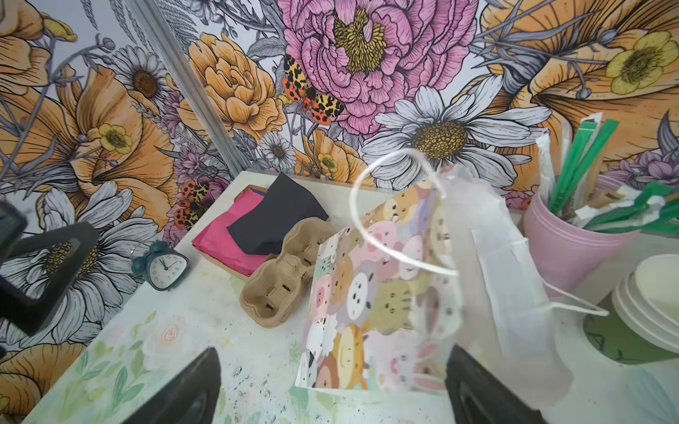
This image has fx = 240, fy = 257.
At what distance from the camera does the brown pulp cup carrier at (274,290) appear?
47.3 cm
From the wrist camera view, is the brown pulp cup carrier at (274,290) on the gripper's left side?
Yes
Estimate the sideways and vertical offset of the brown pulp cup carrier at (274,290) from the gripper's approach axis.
Left by 11.2 cm; down by 23.6 cm
